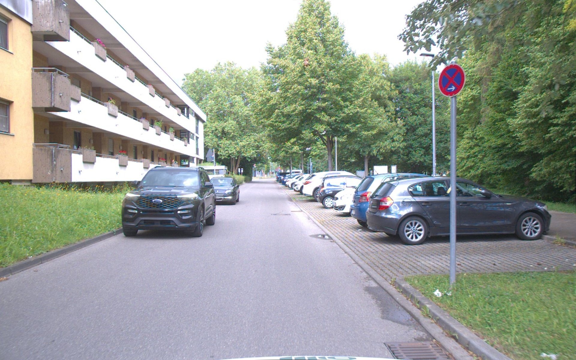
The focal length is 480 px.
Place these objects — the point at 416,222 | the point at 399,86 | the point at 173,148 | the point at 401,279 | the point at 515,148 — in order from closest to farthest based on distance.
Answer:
1. the point at 401,279
2. the point at 416,222
3. the point at 515,148
4. the point at 173,148
5. the point at 399,86

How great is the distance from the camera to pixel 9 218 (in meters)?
9.71

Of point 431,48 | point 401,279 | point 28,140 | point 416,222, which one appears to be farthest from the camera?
point 28,140

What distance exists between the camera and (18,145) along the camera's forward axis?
17263mm

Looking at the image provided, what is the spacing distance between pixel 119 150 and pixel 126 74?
569 centimetres

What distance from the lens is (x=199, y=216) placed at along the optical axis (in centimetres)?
1213

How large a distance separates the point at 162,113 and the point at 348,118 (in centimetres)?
1757

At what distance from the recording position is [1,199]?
1333 centimetres

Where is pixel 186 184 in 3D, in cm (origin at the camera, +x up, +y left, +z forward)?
(-21, 299, 1366)

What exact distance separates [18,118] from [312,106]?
52.1 ft

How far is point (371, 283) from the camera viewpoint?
23.6 ft

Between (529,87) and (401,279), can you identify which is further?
(529,87)

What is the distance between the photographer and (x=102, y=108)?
1040 inches

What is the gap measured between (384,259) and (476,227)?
9.58ft

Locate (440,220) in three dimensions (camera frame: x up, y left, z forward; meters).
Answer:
(-0.90, -3.23, 10.55)

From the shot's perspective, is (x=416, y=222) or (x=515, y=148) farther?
(x=515, y=148)

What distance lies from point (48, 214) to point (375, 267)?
7950mm

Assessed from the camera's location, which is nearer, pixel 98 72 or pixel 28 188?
pixel 28 188

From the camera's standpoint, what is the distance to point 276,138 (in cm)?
3246

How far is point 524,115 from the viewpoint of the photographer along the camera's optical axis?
16679 mm

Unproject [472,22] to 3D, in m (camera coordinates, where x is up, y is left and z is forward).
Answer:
(1.25, -1.52, 4.09)

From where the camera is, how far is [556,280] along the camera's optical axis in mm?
6376

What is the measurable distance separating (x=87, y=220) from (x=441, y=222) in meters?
8.40
